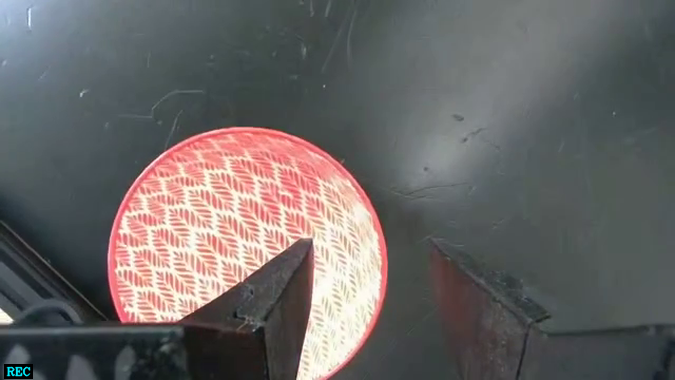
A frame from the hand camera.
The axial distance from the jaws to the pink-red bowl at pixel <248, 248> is 70 mm.
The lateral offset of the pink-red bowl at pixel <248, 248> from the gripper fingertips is 61 mm left.
